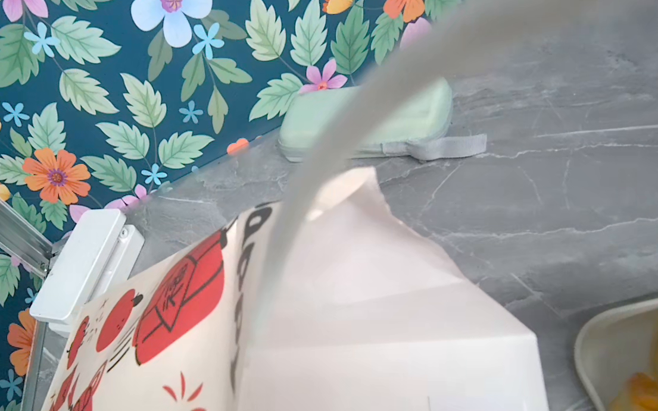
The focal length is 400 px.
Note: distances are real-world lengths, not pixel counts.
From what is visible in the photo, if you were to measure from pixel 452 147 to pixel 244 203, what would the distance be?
21.7 cm

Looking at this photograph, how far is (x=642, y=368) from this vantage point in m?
0.279

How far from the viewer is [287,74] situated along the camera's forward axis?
52.9 centimetres

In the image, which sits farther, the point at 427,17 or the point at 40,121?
the point at 427,17

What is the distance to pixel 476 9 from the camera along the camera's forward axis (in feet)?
1.796

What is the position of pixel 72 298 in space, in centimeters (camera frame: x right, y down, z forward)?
(-26.5, 8.8, 36.0)

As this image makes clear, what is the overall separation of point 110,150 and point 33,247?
0.193 metres

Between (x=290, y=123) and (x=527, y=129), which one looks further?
(x=290, y=123)

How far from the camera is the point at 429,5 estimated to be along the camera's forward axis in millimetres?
546

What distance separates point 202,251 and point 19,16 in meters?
0.421

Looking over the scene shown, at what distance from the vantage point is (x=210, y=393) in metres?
0.100

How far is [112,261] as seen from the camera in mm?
416

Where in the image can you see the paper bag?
(335, 395)

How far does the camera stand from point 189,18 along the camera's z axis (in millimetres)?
451

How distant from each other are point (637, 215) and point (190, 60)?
1.431 ft

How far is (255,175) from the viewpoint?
49.0 cm

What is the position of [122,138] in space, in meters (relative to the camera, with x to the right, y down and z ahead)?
(-0.271, -0.084, 0.493)

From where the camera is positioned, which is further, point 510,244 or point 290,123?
point 290,123
